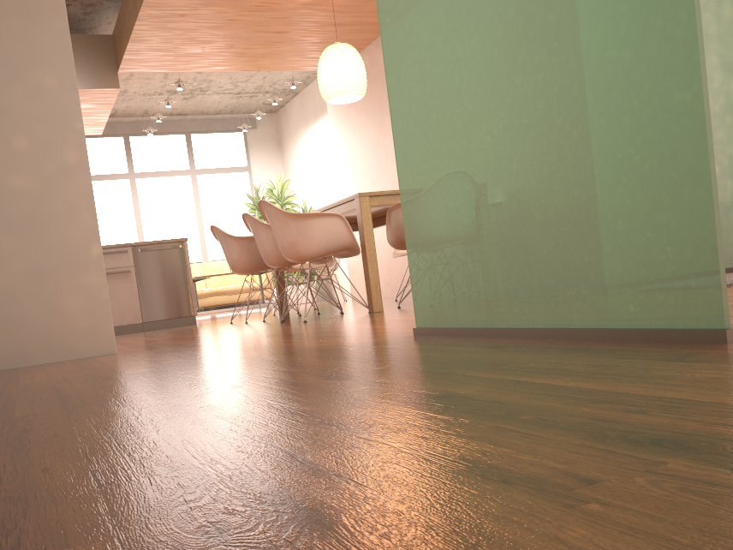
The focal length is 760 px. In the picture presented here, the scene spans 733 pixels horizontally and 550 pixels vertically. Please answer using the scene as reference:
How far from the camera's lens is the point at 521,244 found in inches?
82.9

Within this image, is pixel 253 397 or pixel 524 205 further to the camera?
pixel 524 205

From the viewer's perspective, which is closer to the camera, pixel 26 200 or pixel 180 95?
pixel 26 200

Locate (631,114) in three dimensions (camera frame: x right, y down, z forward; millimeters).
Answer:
(581, -350, 1705)

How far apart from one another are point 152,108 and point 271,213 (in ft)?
26.0

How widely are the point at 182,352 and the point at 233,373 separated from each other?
134 centimetres

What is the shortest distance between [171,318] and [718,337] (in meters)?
6.68

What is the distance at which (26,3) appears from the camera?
402 centimetres

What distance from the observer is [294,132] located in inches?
511

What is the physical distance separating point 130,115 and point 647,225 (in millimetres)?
11961

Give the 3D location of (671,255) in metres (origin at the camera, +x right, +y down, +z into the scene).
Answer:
(0.65, -0.04, 1.64)

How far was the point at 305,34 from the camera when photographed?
7.92 metres

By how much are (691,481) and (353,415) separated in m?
0.63

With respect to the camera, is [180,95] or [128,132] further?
[128,132]

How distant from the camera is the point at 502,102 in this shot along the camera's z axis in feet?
6.97

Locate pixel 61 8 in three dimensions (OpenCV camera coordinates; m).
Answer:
(-1.62, -1.40, 4.09)

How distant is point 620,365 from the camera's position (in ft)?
4.59

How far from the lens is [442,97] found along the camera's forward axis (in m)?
2.40

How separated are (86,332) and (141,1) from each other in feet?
12.1

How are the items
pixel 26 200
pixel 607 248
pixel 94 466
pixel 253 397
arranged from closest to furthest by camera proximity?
pixel 94 466, pixel 253 397, pixel 607 248, pixel 26 200

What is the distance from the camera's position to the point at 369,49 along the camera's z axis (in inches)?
337

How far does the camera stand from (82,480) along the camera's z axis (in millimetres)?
972

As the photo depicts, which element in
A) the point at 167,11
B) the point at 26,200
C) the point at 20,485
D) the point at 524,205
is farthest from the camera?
the point at 167,11
